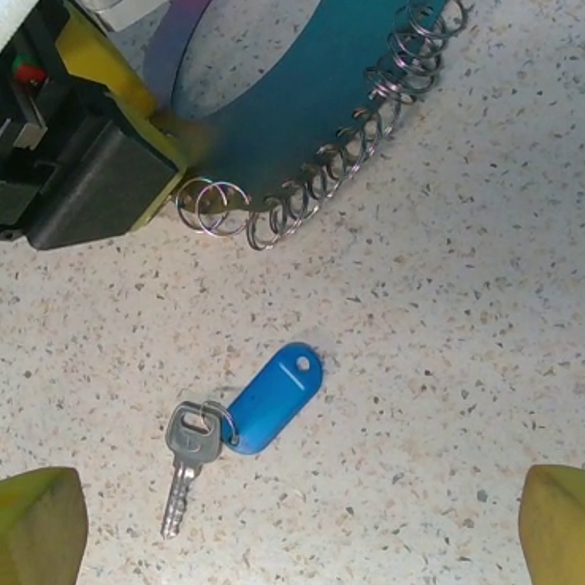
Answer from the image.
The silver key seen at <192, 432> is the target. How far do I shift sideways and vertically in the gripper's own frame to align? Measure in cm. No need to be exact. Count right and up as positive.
-4, -10

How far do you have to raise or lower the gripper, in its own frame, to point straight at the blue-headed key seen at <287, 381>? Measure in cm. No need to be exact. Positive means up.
-7

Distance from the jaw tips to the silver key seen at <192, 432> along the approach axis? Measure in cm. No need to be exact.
12

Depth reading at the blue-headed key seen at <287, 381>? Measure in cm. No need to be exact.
24

